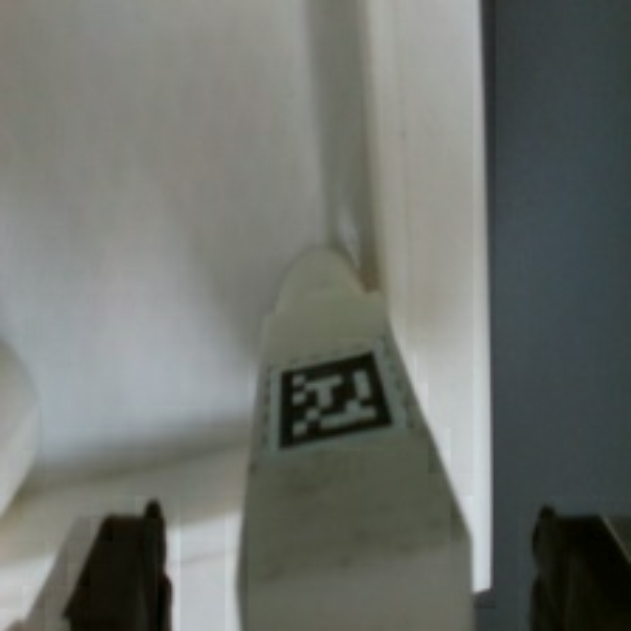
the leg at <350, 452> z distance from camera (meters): 0.08
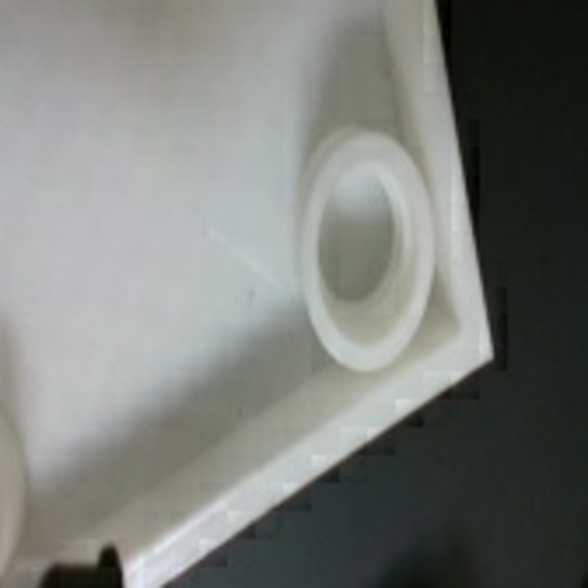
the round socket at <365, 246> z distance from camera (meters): 0.16
